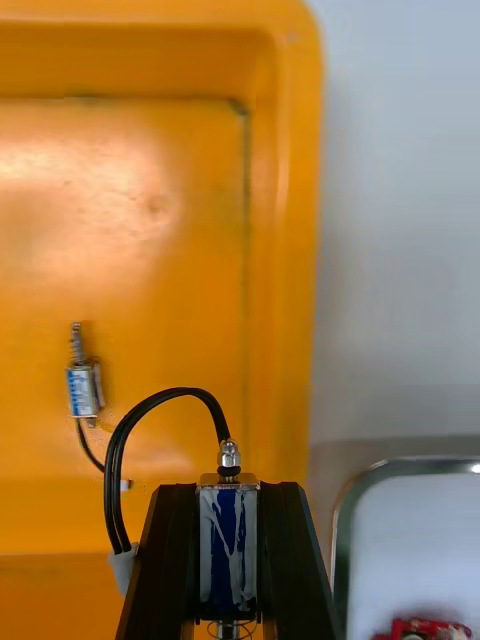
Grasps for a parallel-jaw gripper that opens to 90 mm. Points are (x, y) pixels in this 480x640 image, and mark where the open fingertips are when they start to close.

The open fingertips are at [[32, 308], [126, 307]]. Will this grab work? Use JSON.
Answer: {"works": false, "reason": "misses"}

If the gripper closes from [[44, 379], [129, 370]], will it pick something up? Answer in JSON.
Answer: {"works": true}

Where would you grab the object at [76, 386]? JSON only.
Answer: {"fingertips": [[53, 367], [118, 363]]}

